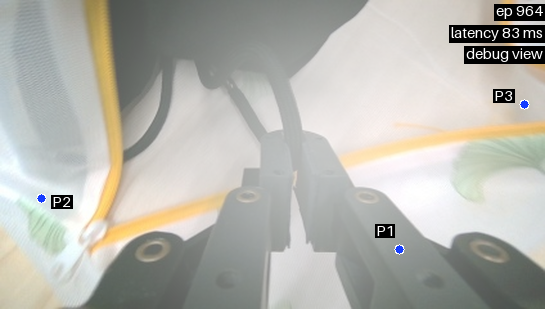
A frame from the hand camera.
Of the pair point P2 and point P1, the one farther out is point P2.
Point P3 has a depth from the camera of 13.3 cm.
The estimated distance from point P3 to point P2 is 22.7 cm.
